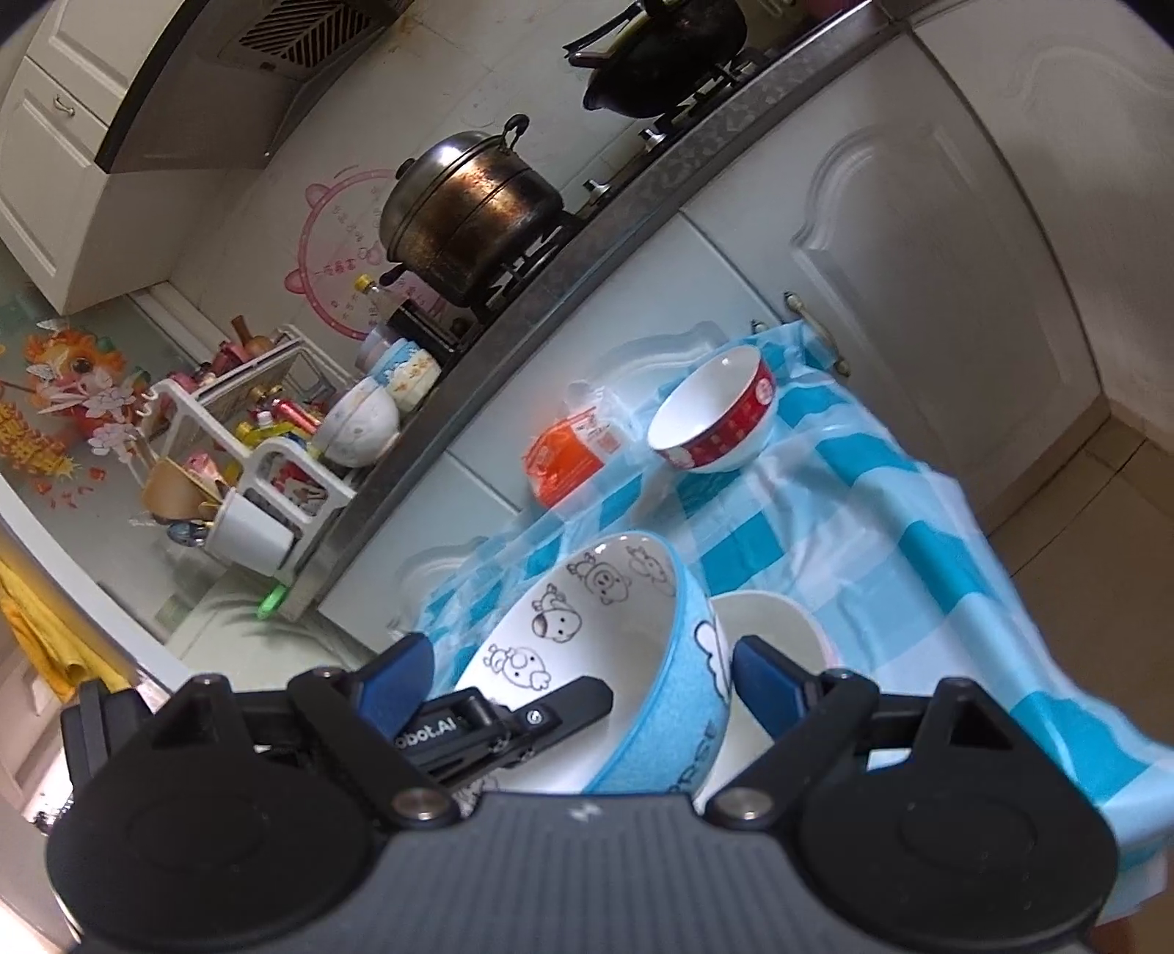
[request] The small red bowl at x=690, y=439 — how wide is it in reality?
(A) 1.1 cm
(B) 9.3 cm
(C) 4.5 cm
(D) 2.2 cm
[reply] B
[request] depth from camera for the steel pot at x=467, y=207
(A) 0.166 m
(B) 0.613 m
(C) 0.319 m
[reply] B
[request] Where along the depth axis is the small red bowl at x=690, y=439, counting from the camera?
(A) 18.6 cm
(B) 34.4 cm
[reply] B
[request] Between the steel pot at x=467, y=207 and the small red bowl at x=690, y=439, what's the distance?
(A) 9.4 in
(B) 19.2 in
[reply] B
